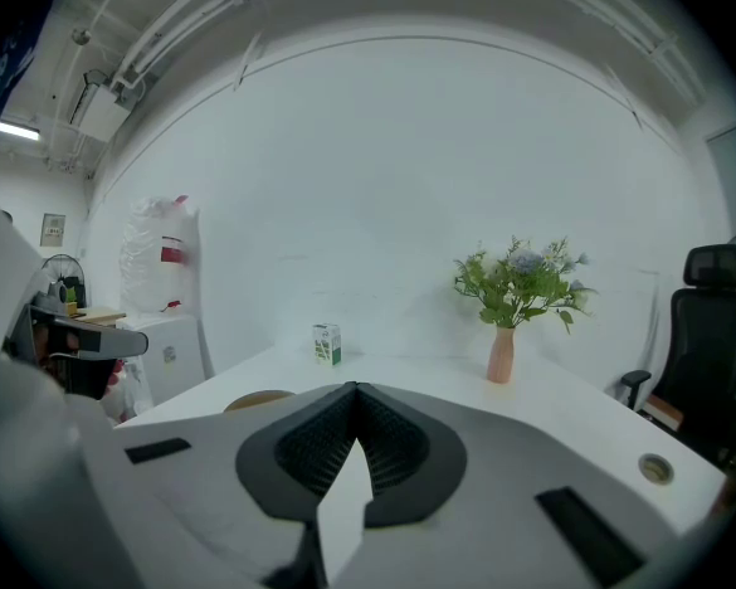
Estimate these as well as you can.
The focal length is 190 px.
Query: distance from camera to the surface at (350, 243), in mm? Use a full sentence.
Result: The surface at (350, 243) appears at a camera distance of 556 millimetres.
Query: distance from camera to the surface at (330, 296), in mm? Use a full sentence.
Result: The surface at (330, 296) appears at a camera distance of 576 millimetres.
Query: distance from camera to the surface at (531, 280), in mm? Use a full sentence.
Result: The surface at (531, 280) appears at a camera distance of 294 millimetres.
Query: distance from camera to the surface at (463, 257), in mm? Use a full sentence.
Result: The surface at (463, 257) appears at a camera distance of 512 millimetres.
